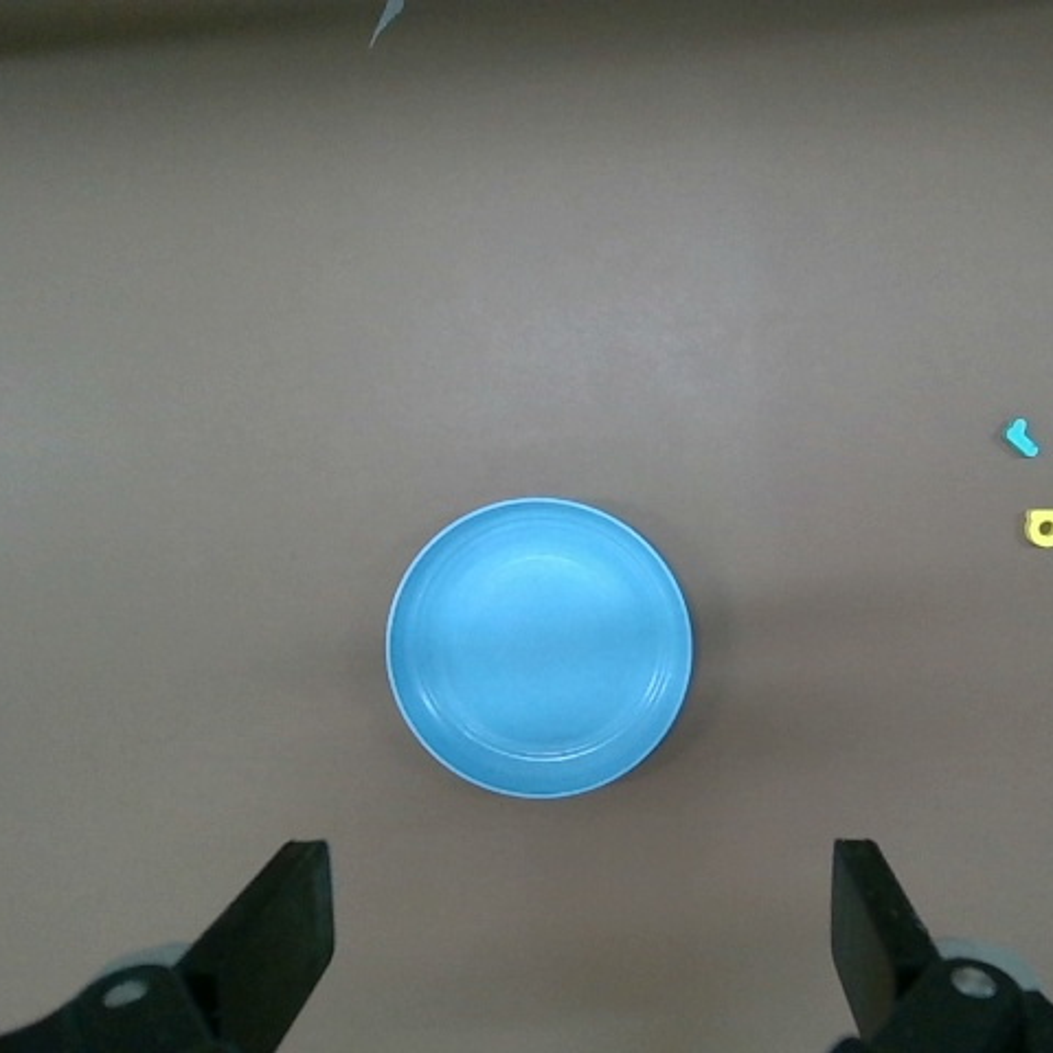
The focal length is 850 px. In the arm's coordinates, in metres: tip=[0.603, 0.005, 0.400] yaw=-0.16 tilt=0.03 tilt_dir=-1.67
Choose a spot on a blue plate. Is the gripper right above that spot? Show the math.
Blue plate: pixel (536, 624)
Going straight down, the gripper lands at: (622, 560)
Error right in the picture ≈ -0.059 m
Error up in the picture ≈ -0.042 m
Picture right, in the arm's axes = (cos(yaw), sin(yaw)) = (cos(-0.16), sin(-0.16)) = (0.987, -0.159)
Picture up, in the arm's axes = (-sin(yaw), cos(yaw)) = (0.159, 0.987)
Move = error right * picture right + error up * picture up = -0.059 * (0.987, -0.159) + (-0.042) * (0.159, 0.987) = (-0.065, -0.032) m
New position = tip + move = (0.603, 0.005) + (-0.065, -0.032) = (0.538, -0.027) m
Length of the move = sqrt((-0.065)^2 + (-0.032)^2) = 0.072 m
Lined up (within 0.02 m)? 0.072 >= 0.02, so no
